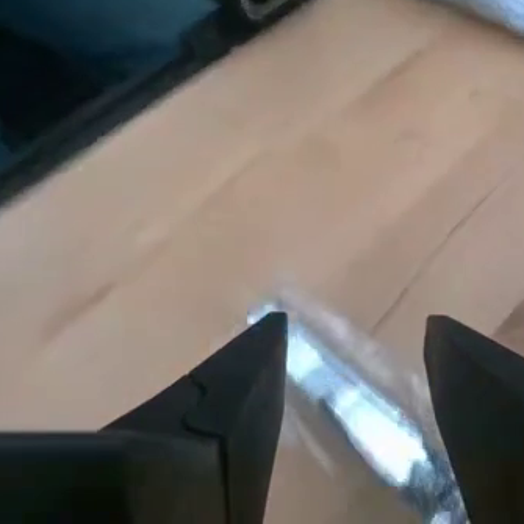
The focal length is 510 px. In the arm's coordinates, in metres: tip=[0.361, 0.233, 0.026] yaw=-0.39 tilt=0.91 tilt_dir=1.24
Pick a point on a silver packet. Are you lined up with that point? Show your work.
Silver packet: at (360, 399)
Going straight down, the gripper lands at: (367, 381)
Offset right in the picture ≈ -0.003 m
Offset up in the picture ≈ -0.004 m
Picture right, in the arm's axes = (cos(yaw), sin(yaw)) = (cos(-0.39), sin(-0.39)) = (0.925, -0.380)
Picture up, in the arm's axes = (-sin(yaw), cos(yaw)) = (0.380, 0.925)
Move = offset right * picture right + offset up * picture up = -0.003 * (0.925, -0.380) + (-0.004) * (0.380, 0.925) = (-0.004, -0.003) m
Goal = tip + move = (0.361, 0.233) + (-0.004, -0.003) = (0.357, 0.230) m
Distance to move = sqrt((-0.004)^2 + (-0.003)^2) = 0.005 m
Lined up (within 0.02 m)? 0.005 < 0.02, so yes
